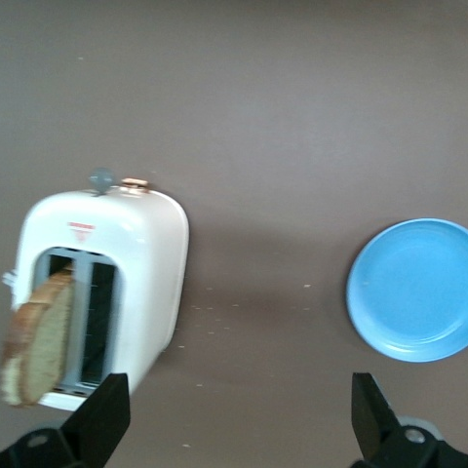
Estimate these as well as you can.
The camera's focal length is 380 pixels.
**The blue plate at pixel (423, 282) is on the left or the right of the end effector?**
right

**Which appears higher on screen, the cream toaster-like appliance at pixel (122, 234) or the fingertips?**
the cream toaster-like appliance at pixel (122, 234)

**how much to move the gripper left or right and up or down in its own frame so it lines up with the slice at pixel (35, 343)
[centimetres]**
18.5 cm left; 4.1 cm down

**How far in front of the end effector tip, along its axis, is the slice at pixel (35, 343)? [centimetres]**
15.0 cm

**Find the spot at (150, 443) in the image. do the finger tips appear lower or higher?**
higher

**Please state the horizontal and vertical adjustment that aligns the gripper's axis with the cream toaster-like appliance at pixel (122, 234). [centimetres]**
12.3 cm left; 4.9 cm up

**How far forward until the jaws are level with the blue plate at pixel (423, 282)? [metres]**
0.354 m

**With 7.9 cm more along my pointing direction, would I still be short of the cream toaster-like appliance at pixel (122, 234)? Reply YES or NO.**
YES

